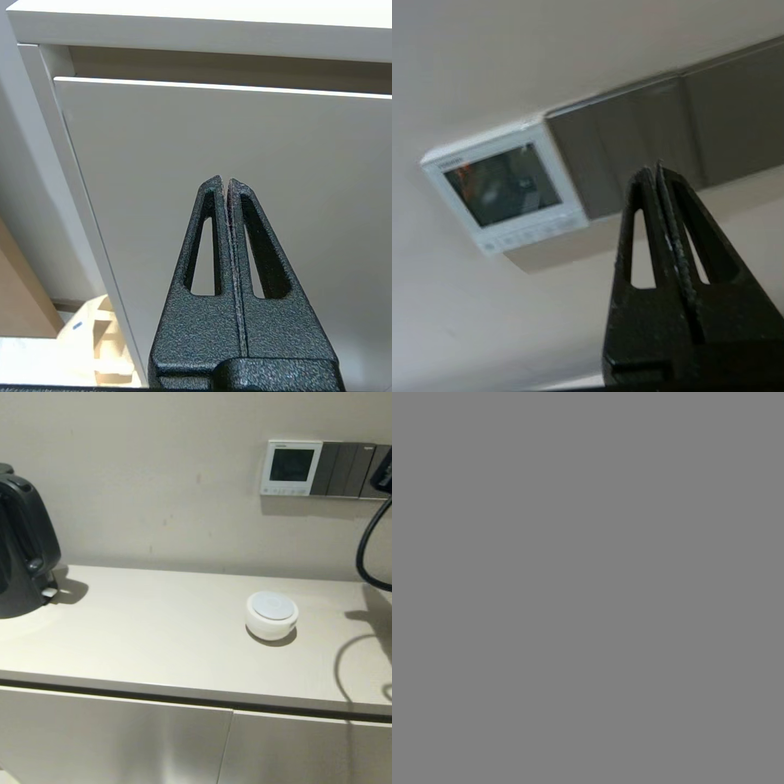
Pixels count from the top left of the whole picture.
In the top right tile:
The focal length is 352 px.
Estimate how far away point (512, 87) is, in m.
0.214
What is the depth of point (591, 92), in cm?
21.7
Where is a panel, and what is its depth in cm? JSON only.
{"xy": [504, 185], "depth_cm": 23.7}
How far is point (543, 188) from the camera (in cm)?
23.9
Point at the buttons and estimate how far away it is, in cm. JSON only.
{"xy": [528, 235], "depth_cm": 25.9}
